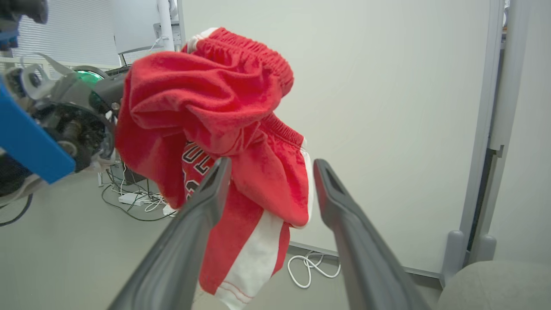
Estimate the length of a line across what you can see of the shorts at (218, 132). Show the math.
True size: about 15.9 cm
Endpoints: (169, 52), (288, 246)
Size in pixels = sqrt((288 - 169)^2 + (246 - 52)^2) = 228 px
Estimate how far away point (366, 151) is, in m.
0.652
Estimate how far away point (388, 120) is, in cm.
60.5
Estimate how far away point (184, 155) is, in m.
0.147
